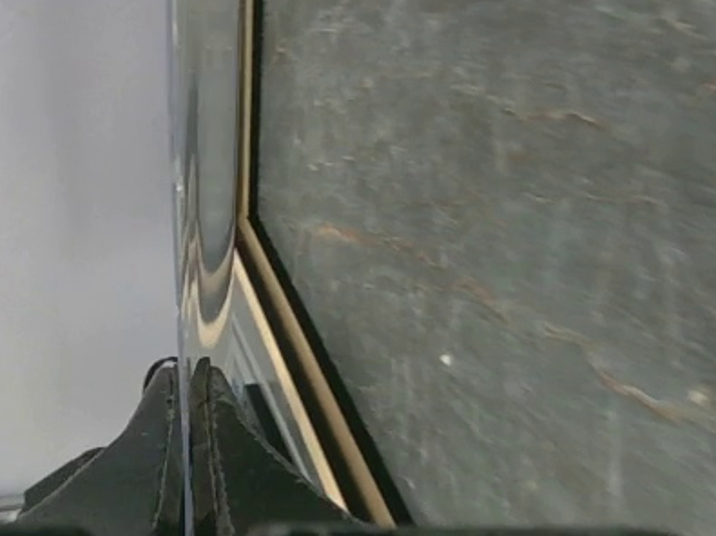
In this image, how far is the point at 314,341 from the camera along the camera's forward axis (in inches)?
15.20

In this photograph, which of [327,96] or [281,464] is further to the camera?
[327,96]

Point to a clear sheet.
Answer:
(200, 75)

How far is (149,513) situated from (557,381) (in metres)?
0.15

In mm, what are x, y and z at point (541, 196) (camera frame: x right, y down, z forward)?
(43, -17, 202)

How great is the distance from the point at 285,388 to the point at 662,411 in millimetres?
229

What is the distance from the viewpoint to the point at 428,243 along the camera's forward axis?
0.26 m

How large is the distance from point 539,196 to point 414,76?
77 millimetres

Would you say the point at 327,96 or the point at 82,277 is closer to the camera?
the point at 327,96

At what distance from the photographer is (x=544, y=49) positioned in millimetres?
194

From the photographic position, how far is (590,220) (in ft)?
0.61

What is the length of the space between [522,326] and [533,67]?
0.07 metres

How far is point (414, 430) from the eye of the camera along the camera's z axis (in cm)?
29.1

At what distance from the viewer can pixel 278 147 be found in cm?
42.0

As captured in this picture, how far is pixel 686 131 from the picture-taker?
158 mm

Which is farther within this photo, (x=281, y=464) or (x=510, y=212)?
(x=510, y=212)

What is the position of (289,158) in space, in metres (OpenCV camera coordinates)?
(-0.036, -0.056, 0.403)

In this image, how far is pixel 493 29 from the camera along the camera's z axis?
0.21 meters
